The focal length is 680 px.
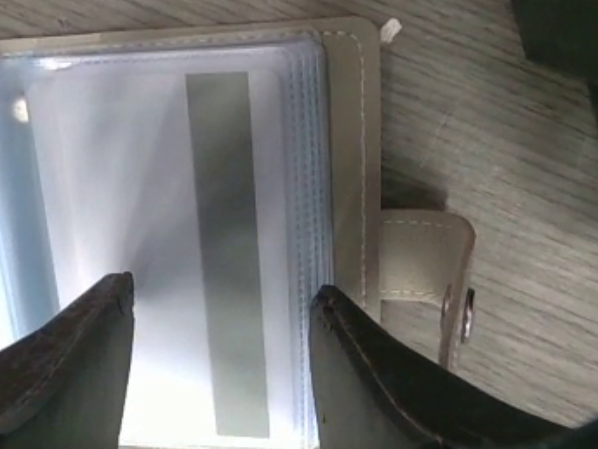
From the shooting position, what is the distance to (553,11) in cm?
11.2

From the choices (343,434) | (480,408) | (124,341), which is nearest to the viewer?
(480,408)

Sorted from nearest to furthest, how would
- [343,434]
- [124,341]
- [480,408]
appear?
[480,408]
[343,434]
[124,341]

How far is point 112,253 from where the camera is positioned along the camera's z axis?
0.15m

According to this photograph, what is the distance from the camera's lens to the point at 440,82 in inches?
5.64

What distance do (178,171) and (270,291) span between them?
0.109ft

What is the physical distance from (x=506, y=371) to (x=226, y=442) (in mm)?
69

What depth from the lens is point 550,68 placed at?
0.13 meters

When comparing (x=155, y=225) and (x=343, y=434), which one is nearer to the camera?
(x=343, y=434)

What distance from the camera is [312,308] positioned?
0.14 m

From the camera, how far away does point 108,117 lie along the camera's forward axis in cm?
14.1

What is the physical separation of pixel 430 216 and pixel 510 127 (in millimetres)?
25

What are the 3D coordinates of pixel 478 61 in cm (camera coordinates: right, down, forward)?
(3.6, -3.3, 14.2)

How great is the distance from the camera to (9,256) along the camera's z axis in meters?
0.15

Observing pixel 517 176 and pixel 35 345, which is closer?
pixel 35 345

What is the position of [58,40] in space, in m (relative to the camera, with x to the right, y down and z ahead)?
(-0.053, -0.040, 0.144)

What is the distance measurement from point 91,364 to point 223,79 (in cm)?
6.3

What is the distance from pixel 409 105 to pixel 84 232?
77mm

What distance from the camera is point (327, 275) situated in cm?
15.2

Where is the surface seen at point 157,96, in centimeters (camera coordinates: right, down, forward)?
(-2.9, -2.6, 13.9)

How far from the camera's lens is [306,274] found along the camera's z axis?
0.15 meters

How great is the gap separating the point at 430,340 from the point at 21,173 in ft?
0.33

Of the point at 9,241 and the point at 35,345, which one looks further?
the point at 9,241
